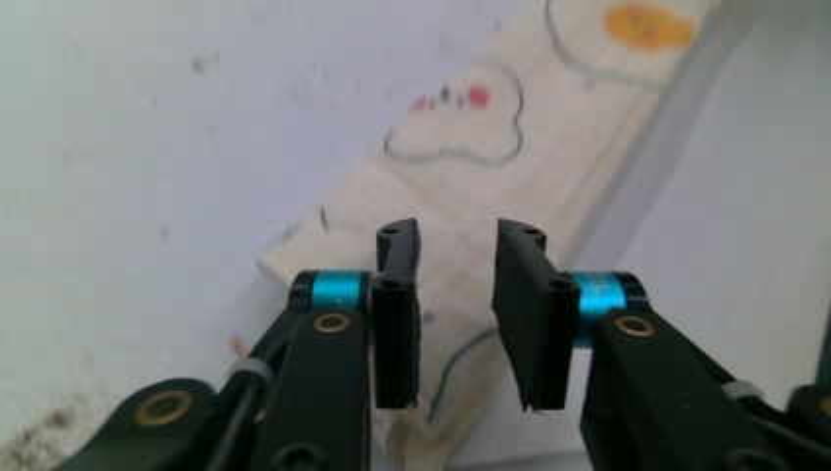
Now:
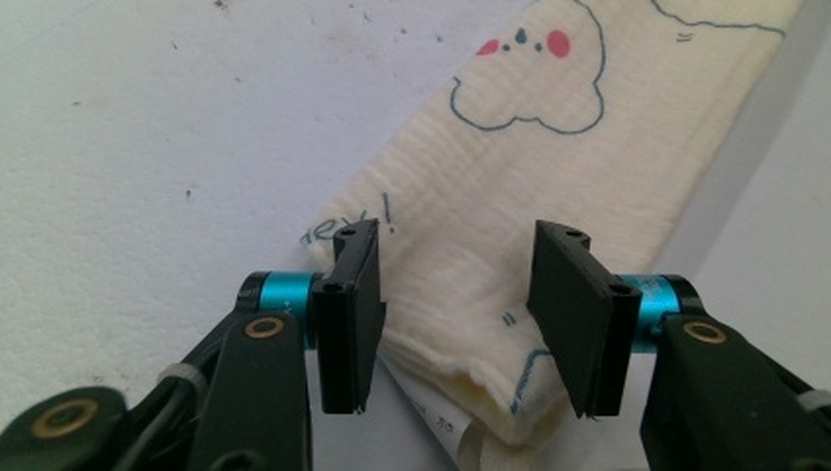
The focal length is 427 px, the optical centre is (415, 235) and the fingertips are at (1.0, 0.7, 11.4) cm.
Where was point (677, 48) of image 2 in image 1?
[582, 94]
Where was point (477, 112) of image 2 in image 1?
[417, 148]
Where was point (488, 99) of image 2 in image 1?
[425, 138]
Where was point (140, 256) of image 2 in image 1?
[120, 290]
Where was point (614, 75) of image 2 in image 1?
[530, 115]
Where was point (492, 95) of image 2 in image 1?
[427, 135]
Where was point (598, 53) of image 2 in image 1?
[516, 97]
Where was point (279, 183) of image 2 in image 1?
[244, 222]
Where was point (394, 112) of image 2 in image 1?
[347, 156]
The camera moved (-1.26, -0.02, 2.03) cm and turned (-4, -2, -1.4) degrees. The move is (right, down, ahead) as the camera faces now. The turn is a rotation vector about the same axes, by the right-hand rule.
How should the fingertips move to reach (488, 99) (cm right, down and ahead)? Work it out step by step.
In image 1: (425, 138)
Lens distortion: small
Corrected for the turn = (425, 138) rotated by (4, 2, 1.4) degrees = (443, 106)
Disparity in x = 443 - 488 = -45 px
Pixels from centre = 443 - 415 = 28 px
Depth = (focal length * move right - pixels from centre * move ahead) / disparity = (427 * (-1.26) - 28 * 2.03) / (-45) = (-538.02 - 56.84) / (-45) = -594.86 / (-45) = 13.2 cm
Right of the camera = (x - centre x) * depth / focal length = (488 - 415) * 13.2 / 427 = 2.3 cm
Down from the camera = (y - centre y) * depth / focal length = (99 - 235) * 13.2 / 427 = -4.2 cm
Offset = (right, down, depth) - fingertips = (2.3, -4.2, 13.2) - (1.0, 0.7, 11.4) = (1.3, -4.9, 1.8) cm
If I closed now, would that point be between the fingertips? no
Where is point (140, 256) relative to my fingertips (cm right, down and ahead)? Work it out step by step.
In image 1: (120, 290)
Lens distortion: small
Corrected for the turn = (120, 290) rotated by (4, 2, 1.4) degrees = (142, 252)
Disparity in y = 252 - 256 = -4 px, too small to triangulate
Estimated depth: about 12.2 cm
Right of the camera = (x - centre x) * depth / focal length = (140 - 415) * 12.2 / 427 = -7.9 cm
Down from the camera = (y - centre y) * depth / focal length = (256 - 235) * 12.2 / 427 = 0.6 cm
Offset = (right, down, depth) - fingertips = (-7.9, 0.6, 12.2) - (1.0, 0.7, 11.4) = (-8.9, -0.1, 0.8) cm
If I closed now, would that point be between the fingertips? no
